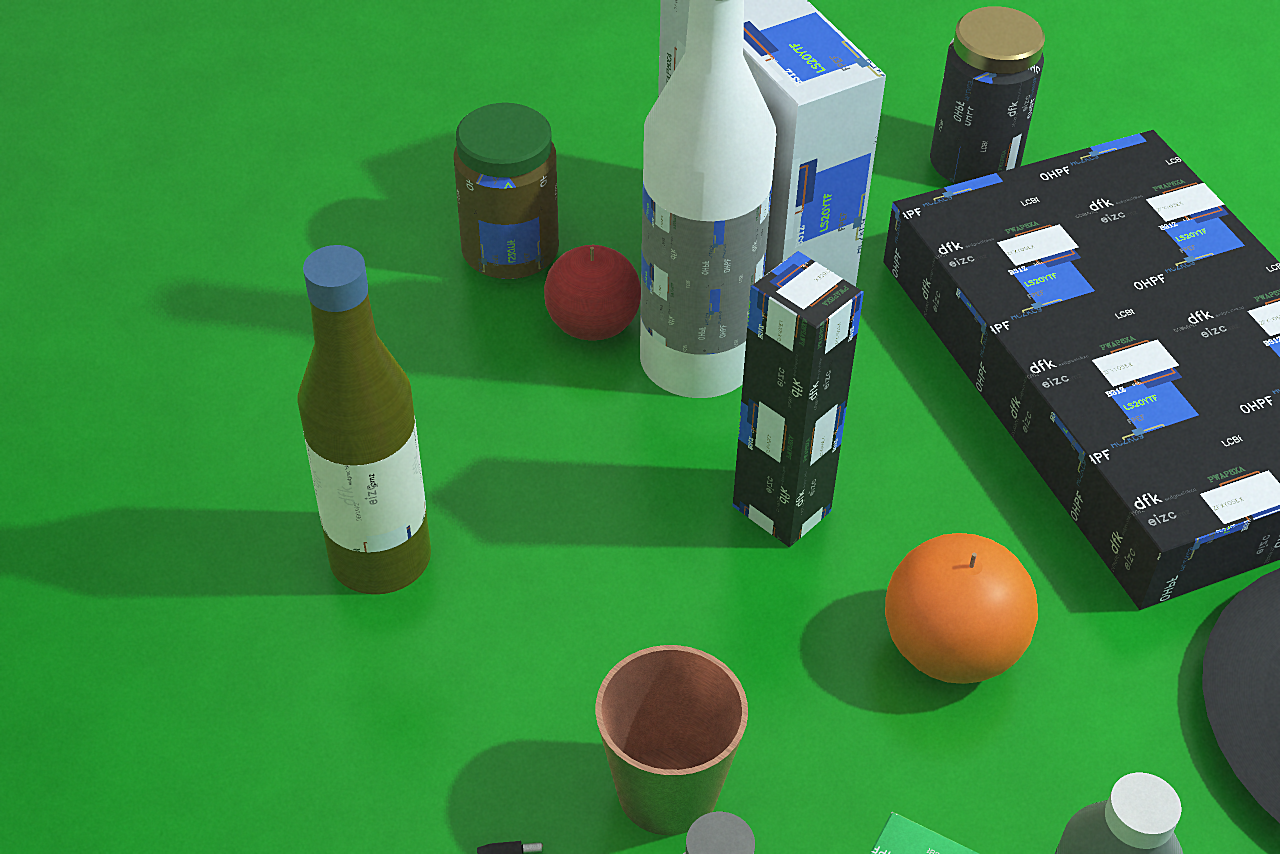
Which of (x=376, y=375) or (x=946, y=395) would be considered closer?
(x=376, y=375)

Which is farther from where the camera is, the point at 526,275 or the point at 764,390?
the point at 526,275

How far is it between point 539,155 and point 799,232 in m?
0.176

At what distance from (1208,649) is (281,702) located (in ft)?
1.688

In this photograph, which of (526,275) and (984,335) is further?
(526,275)

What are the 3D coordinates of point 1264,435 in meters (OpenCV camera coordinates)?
(0.366, 0.005, 1.032)

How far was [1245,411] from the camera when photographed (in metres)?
1.045

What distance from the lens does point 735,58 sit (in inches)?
37.73

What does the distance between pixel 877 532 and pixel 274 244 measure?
18.33 inches

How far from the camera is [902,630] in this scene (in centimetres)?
95.0

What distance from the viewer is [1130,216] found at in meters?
1.159

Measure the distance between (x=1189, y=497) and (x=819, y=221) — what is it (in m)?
0.274

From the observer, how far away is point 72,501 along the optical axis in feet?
3.478

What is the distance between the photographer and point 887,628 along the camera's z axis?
1.006m

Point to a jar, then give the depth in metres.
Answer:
(506, 190), 1.127 metres

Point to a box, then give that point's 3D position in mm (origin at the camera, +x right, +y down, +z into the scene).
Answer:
(794, 395), at (84, -17, 952)

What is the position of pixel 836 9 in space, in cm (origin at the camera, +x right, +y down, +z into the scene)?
(15.7, -33.3, 140.5)

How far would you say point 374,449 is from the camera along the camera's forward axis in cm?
92.5

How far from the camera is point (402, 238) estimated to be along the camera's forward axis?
121.9 centimetres
